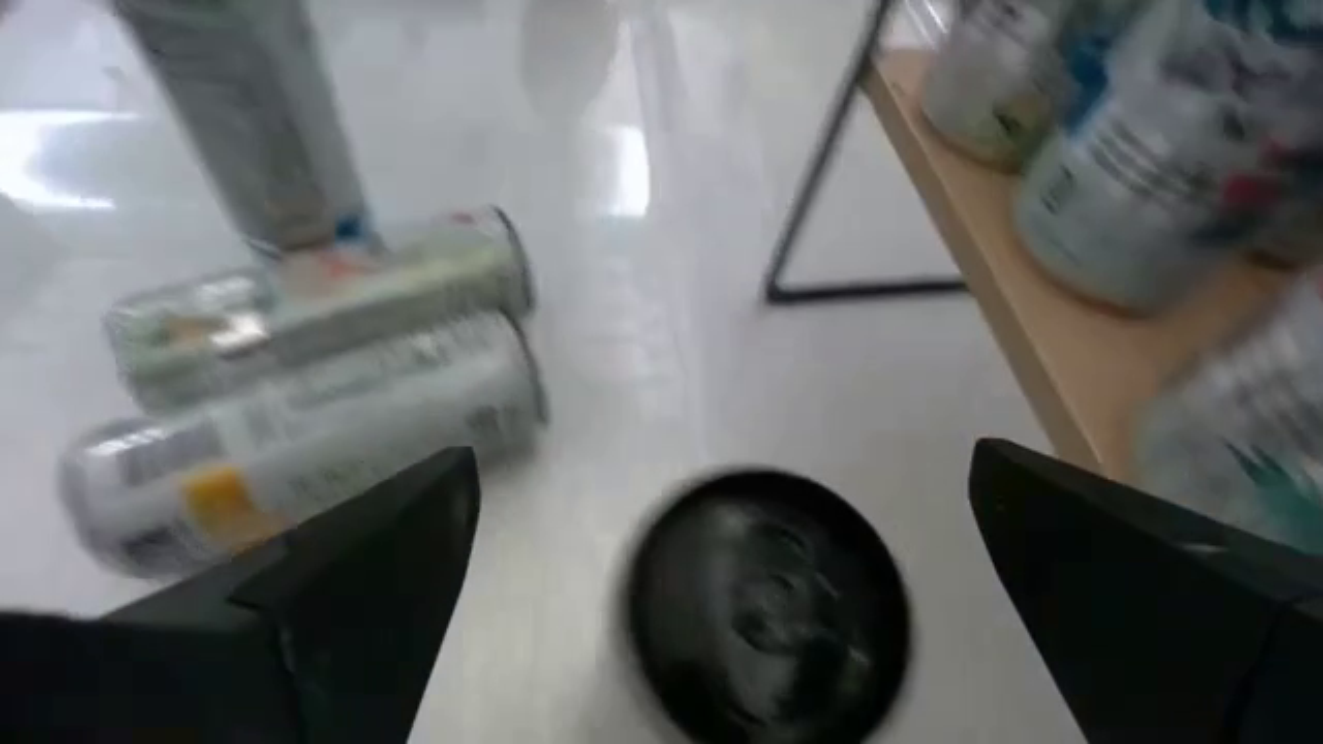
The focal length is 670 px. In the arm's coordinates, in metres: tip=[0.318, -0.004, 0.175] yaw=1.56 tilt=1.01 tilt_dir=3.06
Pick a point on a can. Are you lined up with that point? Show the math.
Can: pixel (228, 48)
Going straight down, the gripper lands at: (694, 554)
Gap right in the picture ~ -0.155 m
Gap up in the picture ~ 0.171 m
Picture right, in the arm's axes = (cos(yaw), sin(yaw)) = (cos(1.56), sin(1.56)) = (0.011, 1.000)
Picture up, in the arm's axes = (-sin(yaw), cos(yaw)) = (-1.000, 0.011)
Move = gap right * picture right + gap up * picture up = -0.155 * (0.011, 1.000) + 0.171 * (-1.000, 0.011) = (-0.173, -0.153) m
New position = tip + move = (0.318, -0.004) + (-0.173, -0.153) = (0.145, -0.157) m
Length of the move = sqrt((-0.173)**2 + (-0.153)**2) = 0.231 m
Lined up (within 0.02 m)? 0.231 >= 0.02, so no
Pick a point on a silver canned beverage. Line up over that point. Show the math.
Silver canned beverage: pixel (187, 484)
Going straight down, the gripper lands at: (694, 554)
Gap right in the picture ~ -0.154 m
Gap up in the picture ~ 0.048 m
Picture right, in the arm's axes = (cos(yaw), sin(yaw)) = (cos(1.56), sin(1.56)) = (0.011, 1.000)
Picture up, in the arm's axes = (-sin(yaw), cos(yaw)) = (-1.000, 0.011)
Move = gap right * picture right + gap up * picture up = -0.154 * (0.011, 1.000) + 0.048 * (-1.000, 0.011) = (-0.050, -0.153) m
New position = tip + move = (0.318, -0.004) + (-0.050, -0.153) = (0.268, -0.157) m
Length of the move = sqrt((-0.050)**2 + (-0.153)**2) = 0.161 m
Lined up to begin with (within 0.02 m)? 0.161 >= 0.02, so no
